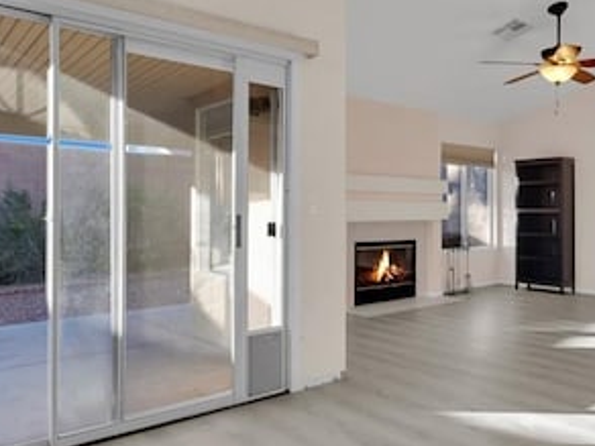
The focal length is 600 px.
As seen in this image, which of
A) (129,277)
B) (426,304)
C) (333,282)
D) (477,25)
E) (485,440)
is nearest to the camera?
(485,440)

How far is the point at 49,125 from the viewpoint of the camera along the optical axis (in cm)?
359

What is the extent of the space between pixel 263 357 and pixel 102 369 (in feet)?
3.26

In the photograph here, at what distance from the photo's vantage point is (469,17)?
5972mm

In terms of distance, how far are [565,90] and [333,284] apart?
5.88 m

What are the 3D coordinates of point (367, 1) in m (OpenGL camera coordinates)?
(0.68, 2.08, -5.61)

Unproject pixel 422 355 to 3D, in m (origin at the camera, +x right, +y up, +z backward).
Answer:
(1.11, -1.16, -5.16)

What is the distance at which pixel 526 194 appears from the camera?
902cm

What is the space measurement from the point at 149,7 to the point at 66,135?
849 millimetres

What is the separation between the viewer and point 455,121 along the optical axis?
9.05 m

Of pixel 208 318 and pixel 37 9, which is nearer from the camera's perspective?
pixel 37 9

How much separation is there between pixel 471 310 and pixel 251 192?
416cm

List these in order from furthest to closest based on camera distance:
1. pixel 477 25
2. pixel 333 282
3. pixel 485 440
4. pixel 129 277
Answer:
pixel 477 25 > pixel 333 282 > pixel 129 277 > pixel 485 440

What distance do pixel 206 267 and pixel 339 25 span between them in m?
2.01

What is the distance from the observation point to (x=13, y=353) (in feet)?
14.5

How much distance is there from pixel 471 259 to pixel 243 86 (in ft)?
21.0

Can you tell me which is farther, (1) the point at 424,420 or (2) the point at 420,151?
(2) the point at 420,151

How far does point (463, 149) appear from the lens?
918 centimetres

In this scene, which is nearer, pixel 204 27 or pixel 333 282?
pixel 204 27

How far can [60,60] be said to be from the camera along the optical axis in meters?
3.60

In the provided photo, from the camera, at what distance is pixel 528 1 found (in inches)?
225

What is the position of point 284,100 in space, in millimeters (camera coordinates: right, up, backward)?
(-57, 862, -4358)

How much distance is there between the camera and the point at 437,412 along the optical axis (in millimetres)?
3709
